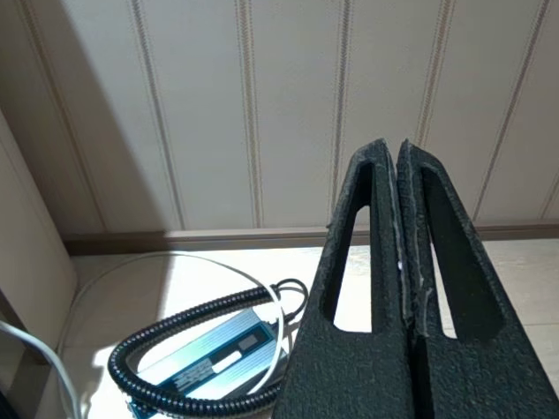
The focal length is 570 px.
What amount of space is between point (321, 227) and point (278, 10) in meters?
0.291

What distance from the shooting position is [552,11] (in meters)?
0.475

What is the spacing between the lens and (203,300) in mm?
670

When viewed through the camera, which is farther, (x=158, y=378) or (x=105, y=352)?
(x=105, y=352)

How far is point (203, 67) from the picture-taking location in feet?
1.775

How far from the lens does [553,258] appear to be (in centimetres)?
65.1

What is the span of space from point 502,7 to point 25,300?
52.5cm

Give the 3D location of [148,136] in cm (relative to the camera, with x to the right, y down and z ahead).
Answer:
(-13.4, -7.7, 61.0)

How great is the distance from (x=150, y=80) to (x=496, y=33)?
12.90 inches

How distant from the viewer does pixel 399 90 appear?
549mm

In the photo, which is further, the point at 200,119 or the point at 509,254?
the point at 509,254

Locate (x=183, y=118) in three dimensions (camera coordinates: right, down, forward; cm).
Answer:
(-9.6, -9.3, 58.9)

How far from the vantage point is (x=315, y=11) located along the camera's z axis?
492 mm

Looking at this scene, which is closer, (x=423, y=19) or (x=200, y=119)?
(x=423, y=19)

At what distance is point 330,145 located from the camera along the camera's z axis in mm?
608

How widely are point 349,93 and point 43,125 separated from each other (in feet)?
1.019

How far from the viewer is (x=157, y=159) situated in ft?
2.079

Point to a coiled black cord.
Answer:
(186, 405)
